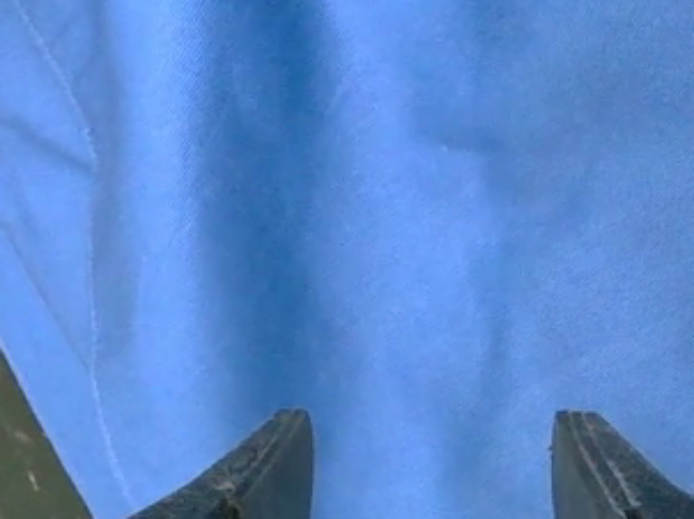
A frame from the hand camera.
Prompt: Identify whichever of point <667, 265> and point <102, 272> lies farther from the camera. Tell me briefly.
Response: Point <102, 272>, by depth.

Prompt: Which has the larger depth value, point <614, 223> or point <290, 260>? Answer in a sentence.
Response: The farther one is point <290, 260>.

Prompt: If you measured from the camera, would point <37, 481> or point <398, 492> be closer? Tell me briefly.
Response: Point <398, 492>, by the look of it.

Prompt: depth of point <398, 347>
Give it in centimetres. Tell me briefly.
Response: 22.8 cm, roughly.

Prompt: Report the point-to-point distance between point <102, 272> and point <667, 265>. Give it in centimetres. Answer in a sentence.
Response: I get 15.4 cm.

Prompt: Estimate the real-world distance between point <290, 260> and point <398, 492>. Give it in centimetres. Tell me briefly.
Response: Close to 6.8 cm.

